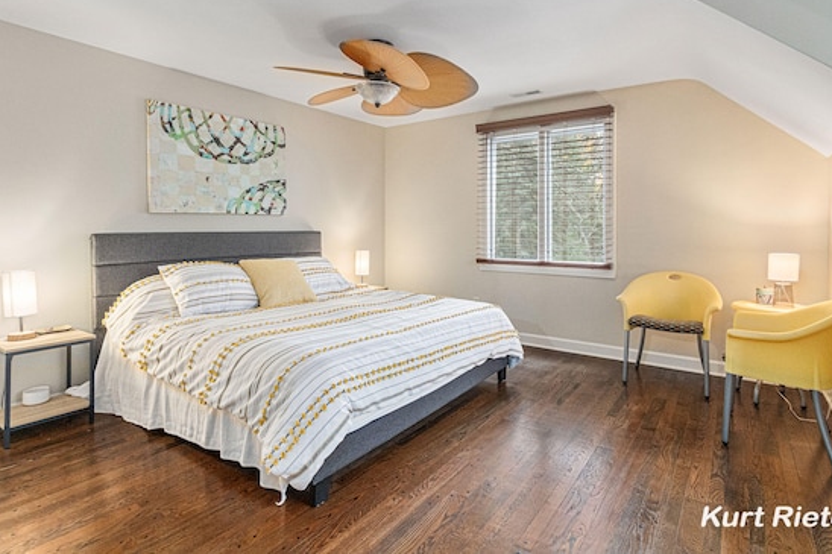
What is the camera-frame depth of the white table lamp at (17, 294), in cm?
277.0
